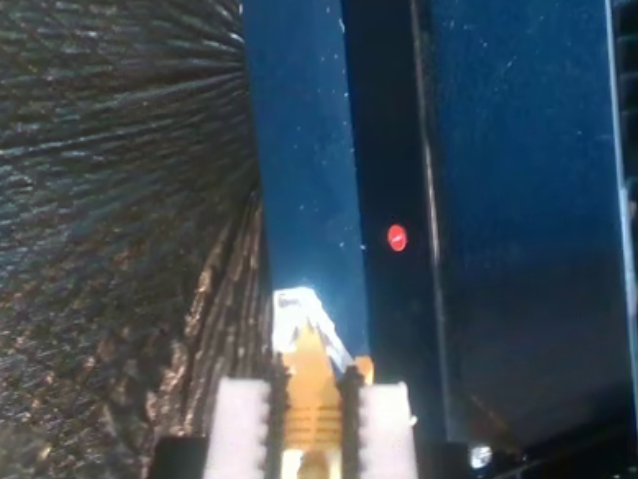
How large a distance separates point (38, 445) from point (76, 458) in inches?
0.50

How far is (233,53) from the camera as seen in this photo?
343mm

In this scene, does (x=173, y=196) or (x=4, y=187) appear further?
(x=173, y=196)

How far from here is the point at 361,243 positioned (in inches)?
16.87

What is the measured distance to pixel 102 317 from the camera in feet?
1.027

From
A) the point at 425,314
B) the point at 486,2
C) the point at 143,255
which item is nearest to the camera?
the point at 143,255

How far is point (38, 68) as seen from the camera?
0.976 ft

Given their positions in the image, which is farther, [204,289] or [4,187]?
[204,289]

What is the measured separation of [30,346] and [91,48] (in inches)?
3.63

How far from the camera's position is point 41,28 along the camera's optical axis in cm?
29.7

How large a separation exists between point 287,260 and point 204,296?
7.7 centimetres

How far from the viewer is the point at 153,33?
0.321 m

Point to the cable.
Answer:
[310, 414]

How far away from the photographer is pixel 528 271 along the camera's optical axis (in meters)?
0.494

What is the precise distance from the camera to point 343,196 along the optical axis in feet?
1.386

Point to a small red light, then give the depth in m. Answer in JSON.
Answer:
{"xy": [396, 238], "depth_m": 0.411}

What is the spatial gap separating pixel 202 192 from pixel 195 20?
0.190ft

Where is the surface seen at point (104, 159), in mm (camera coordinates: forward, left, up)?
(313, 67, 25)

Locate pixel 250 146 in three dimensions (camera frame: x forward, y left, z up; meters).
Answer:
(0.350, 0.024, 0.033)
